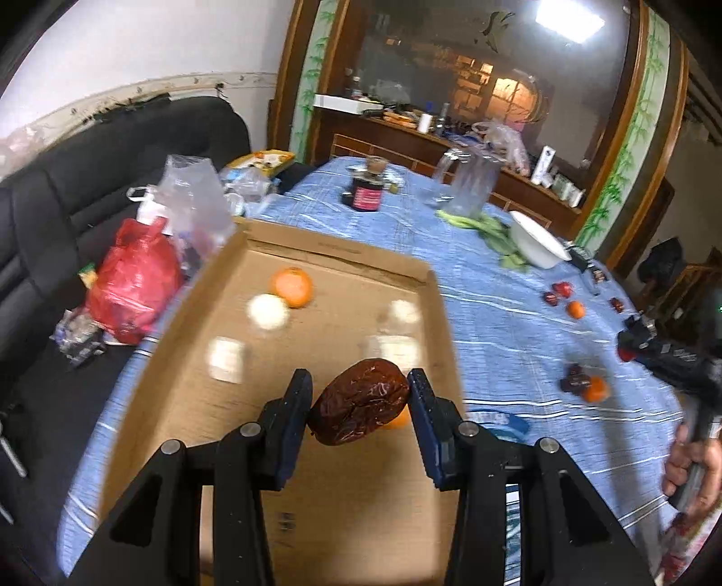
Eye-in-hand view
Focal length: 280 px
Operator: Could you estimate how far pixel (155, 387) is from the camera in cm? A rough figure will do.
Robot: About 14 cm
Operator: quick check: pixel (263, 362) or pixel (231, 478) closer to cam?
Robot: Pixel (231, 478)
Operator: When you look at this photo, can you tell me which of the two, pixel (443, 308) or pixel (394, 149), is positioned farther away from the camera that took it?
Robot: Pixel (394, 149)
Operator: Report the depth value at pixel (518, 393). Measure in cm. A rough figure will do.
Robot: About 24 cm
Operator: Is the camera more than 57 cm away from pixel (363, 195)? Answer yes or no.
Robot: No
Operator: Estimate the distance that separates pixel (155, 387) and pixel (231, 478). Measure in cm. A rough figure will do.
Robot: About 13 cm
